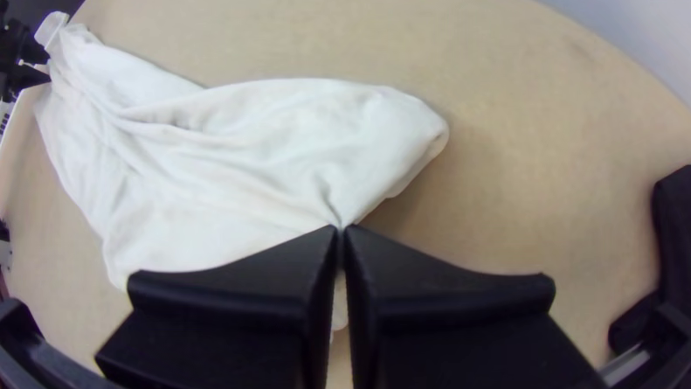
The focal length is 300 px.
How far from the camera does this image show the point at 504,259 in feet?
0.580

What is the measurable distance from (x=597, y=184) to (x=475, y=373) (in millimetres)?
227

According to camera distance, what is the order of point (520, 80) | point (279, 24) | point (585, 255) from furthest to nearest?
point (279, 24)
point (520, 80)
point (585, 255)

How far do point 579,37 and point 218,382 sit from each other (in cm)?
34.0

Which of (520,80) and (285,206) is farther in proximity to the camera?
(520,80)

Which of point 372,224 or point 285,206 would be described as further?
point 372,224

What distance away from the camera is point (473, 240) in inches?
7.20

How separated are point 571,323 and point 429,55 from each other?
236 millimetres

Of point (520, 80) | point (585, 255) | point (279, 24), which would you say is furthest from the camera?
point (279, 24)

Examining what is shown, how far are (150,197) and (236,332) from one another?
21.2 centimetres

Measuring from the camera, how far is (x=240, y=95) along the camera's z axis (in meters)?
0.194

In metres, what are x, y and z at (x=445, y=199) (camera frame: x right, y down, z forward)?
(0.066, 0.005, 0.191)

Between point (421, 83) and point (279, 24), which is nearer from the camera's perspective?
point (421, 83)

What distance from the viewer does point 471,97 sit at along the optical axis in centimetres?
20.1

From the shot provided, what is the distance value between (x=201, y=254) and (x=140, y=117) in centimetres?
14.2

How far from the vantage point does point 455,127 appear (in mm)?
199

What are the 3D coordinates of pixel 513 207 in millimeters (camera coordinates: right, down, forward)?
(114, 12, 182)

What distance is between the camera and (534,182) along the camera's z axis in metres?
0.182

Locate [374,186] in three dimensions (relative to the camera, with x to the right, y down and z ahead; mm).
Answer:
(15, -4, 161)

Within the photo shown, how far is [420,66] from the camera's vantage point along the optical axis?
21.2cm

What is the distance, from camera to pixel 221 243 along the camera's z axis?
0.180m

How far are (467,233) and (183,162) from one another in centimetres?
20.5

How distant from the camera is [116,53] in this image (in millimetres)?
249
